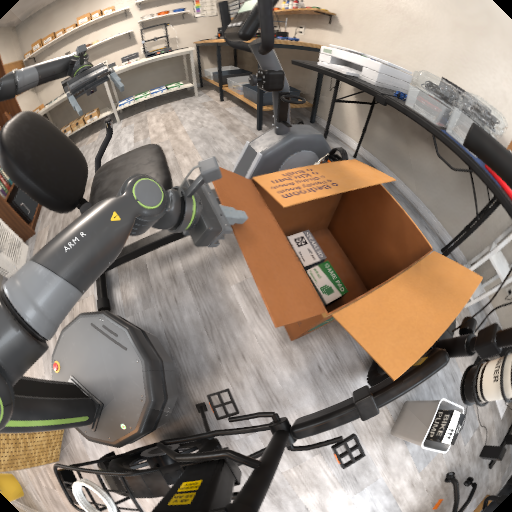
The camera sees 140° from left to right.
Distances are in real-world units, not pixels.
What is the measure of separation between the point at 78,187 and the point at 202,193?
0.529 m

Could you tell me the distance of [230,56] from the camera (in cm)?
236.2

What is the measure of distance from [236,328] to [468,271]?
2.866 ft

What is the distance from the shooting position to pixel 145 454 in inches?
14.72

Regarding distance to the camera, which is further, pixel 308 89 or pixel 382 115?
pixel 308 89

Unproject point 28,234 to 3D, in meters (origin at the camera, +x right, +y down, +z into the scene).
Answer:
(-1.995, -0.189, 1.051)

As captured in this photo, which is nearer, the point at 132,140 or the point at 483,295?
the point at 483,295

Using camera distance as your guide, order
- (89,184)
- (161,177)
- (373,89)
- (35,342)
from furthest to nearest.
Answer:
(89,184)
(373,89)
(161,177)
(35,342)

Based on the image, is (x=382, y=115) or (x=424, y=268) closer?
(x=424, y=268)

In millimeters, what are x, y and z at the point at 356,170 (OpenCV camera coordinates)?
(347, -295, 627)

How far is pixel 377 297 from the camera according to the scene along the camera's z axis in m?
0.422

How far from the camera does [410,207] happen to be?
125.5cm

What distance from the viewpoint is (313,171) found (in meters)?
0.630

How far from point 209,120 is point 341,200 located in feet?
5.599

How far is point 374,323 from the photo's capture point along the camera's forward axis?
0.364m

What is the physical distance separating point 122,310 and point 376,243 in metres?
1.205

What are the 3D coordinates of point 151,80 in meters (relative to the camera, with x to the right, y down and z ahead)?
(-1.636, -2.748, 2.180)

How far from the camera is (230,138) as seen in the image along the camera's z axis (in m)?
1.604

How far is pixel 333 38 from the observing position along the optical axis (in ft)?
3.338

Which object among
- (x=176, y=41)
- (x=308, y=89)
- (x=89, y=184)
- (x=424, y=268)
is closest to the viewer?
(x=424, y=268)

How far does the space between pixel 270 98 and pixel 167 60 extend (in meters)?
2.217

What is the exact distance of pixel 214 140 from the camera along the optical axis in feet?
5.215

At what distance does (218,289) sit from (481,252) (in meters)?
1.624
